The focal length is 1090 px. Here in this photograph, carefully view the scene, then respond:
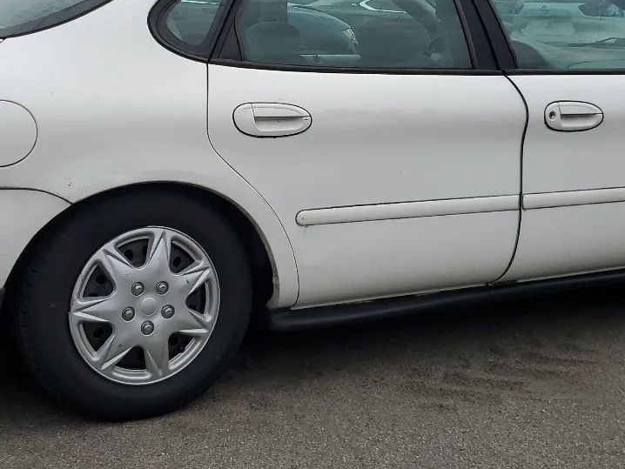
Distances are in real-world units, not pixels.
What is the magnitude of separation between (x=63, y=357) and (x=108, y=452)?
0.94 ft

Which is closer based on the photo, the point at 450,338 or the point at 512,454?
the point at 512,454

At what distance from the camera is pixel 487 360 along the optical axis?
3818 mm

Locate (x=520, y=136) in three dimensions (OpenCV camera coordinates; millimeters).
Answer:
(688, -326, 3611)

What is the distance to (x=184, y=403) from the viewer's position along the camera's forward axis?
3.27 metres

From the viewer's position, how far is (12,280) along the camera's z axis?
302cm

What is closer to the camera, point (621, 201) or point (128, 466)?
point (128, 466)

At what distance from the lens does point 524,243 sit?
370cm

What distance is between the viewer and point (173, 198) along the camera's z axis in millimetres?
3120

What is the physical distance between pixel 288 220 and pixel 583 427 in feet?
3.45

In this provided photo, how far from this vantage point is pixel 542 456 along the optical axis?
10.0 feet

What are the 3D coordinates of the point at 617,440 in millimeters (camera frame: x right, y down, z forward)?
(864, 581, 3174)

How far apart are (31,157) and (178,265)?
0.55 metres

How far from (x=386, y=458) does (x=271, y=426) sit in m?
0.38

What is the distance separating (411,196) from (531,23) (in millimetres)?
832

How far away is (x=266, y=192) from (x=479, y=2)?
1.09m

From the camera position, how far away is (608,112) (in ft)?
12.4

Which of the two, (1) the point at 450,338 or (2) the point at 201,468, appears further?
(1) the point at 450,338

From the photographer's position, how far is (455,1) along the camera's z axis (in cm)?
367

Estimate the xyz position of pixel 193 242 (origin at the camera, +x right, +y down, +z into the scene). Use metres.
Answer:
(-0.34, 0.02, 3.15)

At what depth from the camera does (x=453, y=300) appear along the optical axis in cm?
366
